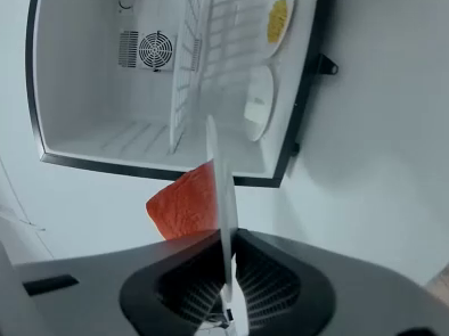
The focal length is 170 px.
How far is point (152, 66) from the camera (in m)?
0.367
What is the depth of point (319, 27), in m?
0.202
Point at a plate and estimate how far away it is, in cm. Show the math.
Position in the image: (260, 97)
Opposite edges: (252, 140), (265, 66)
Size in the image = √((265 − 252)² + (140 − 66)²) = 75 px
Physical size ≈ 15.0 cm
Distance = focal length × physical size ÷ size in the image = 170 × 15.0 ÷ 75 = 34.0 cm
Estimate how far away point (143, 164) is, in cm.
25.1
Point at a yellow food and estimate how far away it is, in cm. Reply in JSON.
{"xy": [277, 16], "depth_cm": 25.4}
